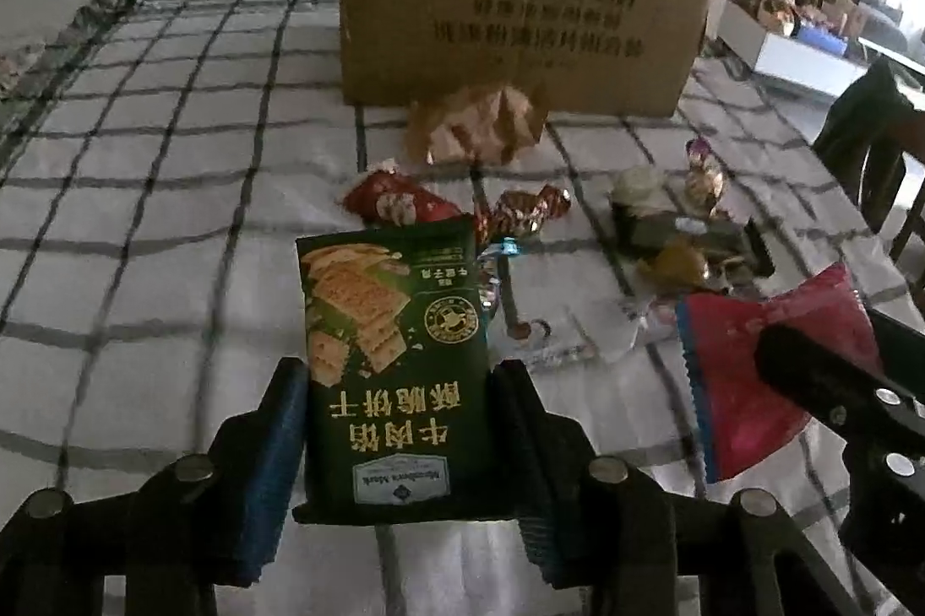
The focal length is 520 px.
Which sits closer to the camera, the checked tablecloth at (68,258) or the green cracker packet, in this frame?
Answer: Of the two, the checked tablecloth and the green cracker packet, the one nearest the camera is the green cracker packet.
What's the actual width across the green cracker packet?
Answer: Width-wise, the green cracker packet comes in at 4.0 cm.
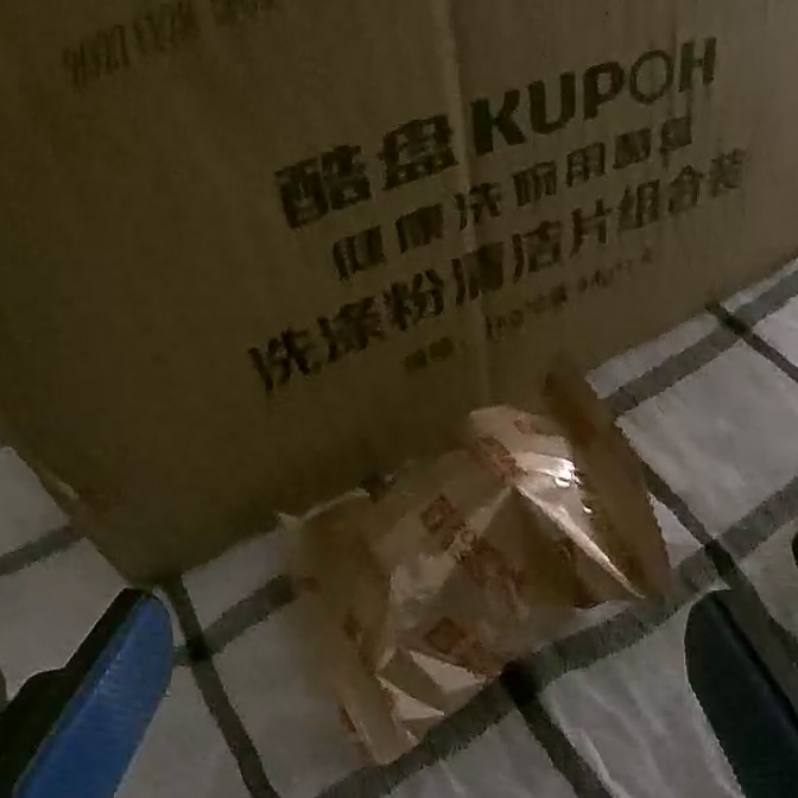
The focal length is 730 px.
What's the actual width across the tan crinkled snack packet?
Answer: Width-wise, the tan crinkled snack packet comes in at 4.5 cm.
